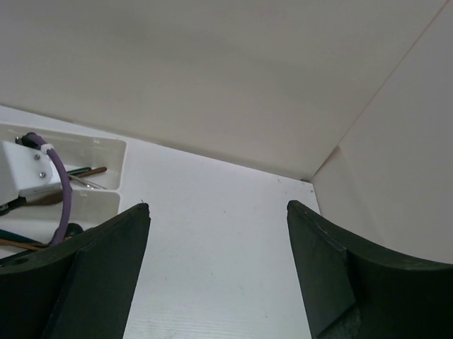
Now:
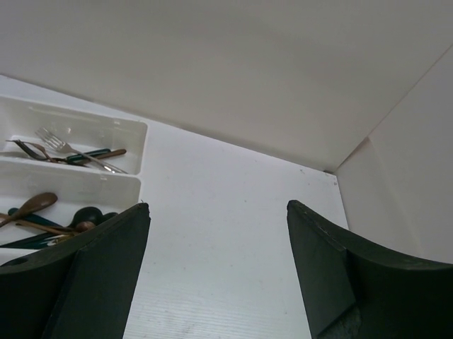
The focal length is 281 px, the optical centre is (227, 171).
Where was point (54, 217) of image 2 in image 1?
[34, 234]
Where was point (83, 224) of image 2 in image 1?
[64, 239]
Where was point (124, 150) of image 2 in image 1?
[104, 168]
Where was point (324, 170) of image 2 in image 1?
[301, 179]
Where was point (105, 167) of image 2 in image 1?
[86, 185]
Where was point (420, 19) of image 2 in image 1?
[371, 37]
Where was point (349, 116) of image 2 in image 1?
[318, 126]
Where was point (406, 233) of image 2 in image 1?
[376, 233]
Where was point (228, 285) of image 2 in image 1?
[209, 293]
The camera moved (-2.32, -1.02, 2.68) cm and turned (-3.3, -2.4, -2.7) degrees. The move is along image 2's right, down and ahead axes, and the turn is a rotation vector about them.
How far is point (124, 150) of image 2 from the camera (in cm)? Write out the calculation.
Match in image 1: (104, 168)
Lens distortion: small
With the camera's turn undone = (104, 168) rotated by (3.3, 2.4, 2.7) degrees = (118, 147)
Disparity in x = 118 - 124 = -6 px, too small to triangulate
Depth by eye ≈ 57.6 cm
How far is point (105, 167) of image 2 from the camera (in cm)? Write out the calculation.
Match in image 1: (86, 185)
Lens distortion: small
With the camera's turn undone = (86, 185) rotated by (3.3, 2.4, 2.7) degrees = (100, 162)
Disparity in x = 100 - 105 = -5 px, too small to triangulate
Depth by eye ≈ 54.8 cm
